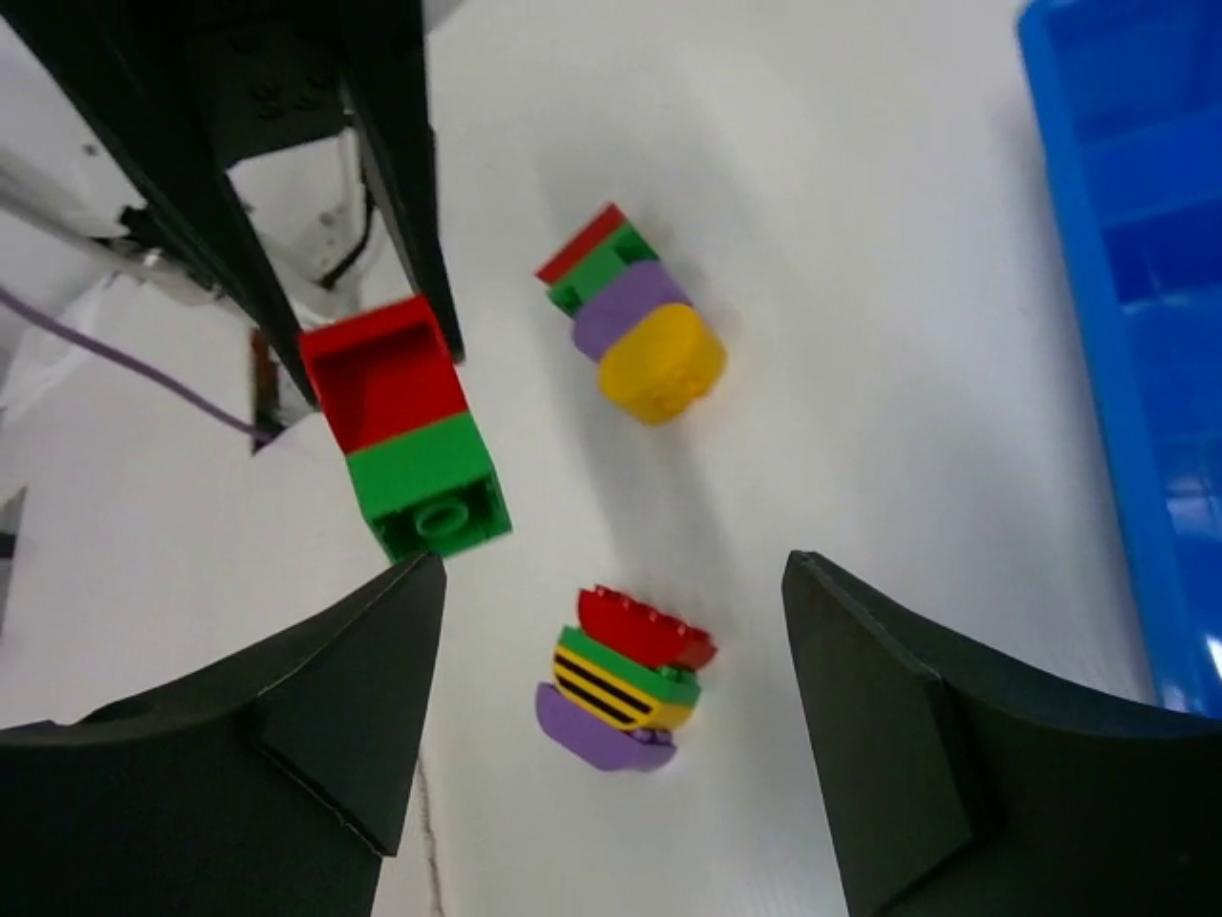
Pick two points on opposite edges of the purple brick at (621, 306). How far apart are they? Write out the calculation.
Actual span ≈ 6.2 cm
Edge pixels: (573, 338), (668, 277)
Span in pixels = √((668 - 573)² + (338 - 277)²) = 113 px
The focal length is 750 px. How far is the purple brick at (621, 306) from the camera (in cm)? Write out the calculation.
Depth = focal length × actual span / span in pixels = 750 × 6.2 / 113 = 41.2 cm
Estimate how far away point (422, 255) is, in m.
0.194
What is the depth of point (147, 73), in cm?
15.1
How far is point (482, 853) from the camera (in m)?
0.371
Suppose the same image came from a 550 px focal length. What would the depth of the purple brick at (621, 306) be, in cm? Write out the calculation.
Depth = focal length × actual span / span in pixels = 550 × 6.2 / 113 = 30.2 cm
